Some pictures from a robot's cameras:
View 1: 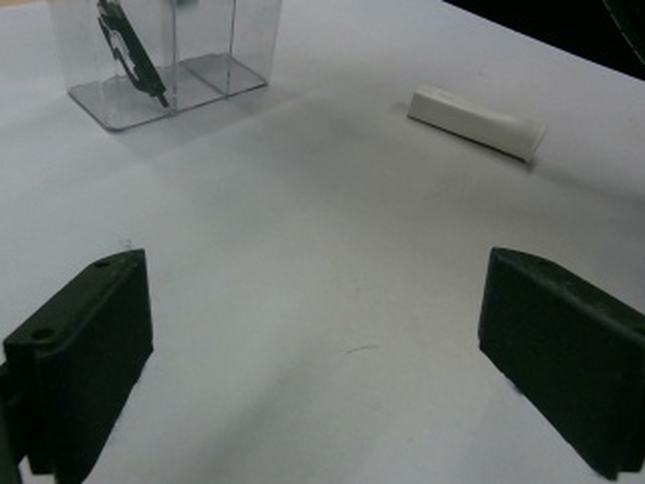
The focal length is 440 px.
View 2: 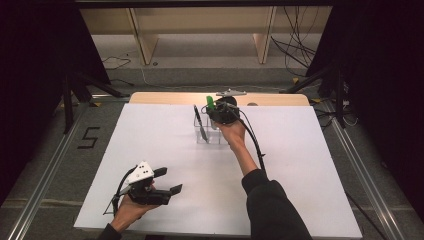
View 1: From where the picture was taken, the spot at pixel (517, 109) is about 376 mm away.
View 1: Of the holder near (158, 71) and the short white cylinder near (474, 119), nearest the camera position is the holder.
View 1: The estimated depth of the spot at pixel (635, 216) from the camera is 296 mm.
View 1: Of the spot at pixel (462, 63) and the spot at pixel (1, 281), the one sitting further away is the spot at pixel (462, 63).
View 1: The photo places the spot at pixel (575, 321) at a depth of 78 mm.
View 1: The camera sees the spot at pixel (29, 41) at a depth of 294 mm.
